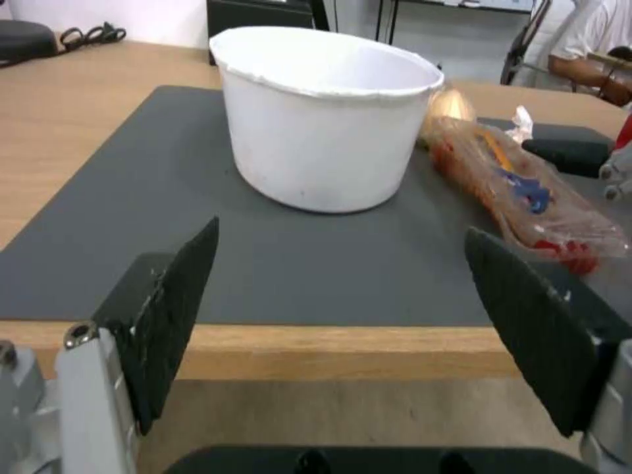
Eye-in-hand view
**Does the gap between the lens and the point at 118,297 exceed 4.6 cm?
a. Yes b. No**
a.

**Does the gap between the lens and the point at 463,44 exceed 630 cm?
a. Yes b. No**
b.

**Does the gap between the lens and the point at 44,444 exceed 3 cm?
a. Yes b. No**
a.

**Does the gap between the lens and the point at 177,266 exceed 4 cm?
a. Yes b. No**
a.

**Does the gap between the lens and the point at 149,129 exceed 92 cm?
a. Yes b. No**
b.

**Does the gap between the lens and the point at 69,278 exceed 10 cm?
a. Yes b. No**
a.

